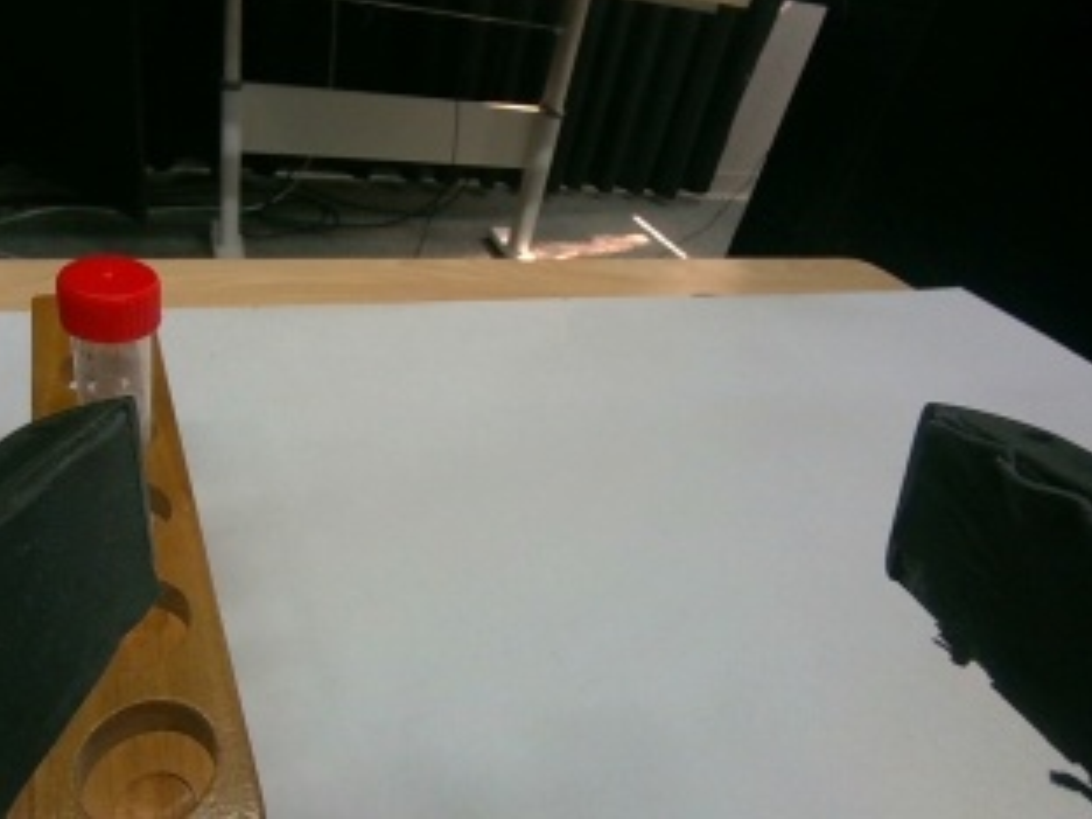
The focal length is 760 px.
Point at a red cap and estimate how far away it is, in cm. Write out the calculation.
Position in the image: (106, 281)
Edge pixels: (108, 257), (108, 341)
Apparent size = 341 - 257 = 84 px
Physical size ≈ 1.9 cm
Distance from the camera = focal length · physical size / apparent size = 760 · 1.9 / 84 = 17.2 cm
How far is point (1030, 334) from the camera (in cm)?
59.6
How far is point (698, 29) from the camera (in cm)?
229.0
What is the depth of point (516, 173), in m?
2.393
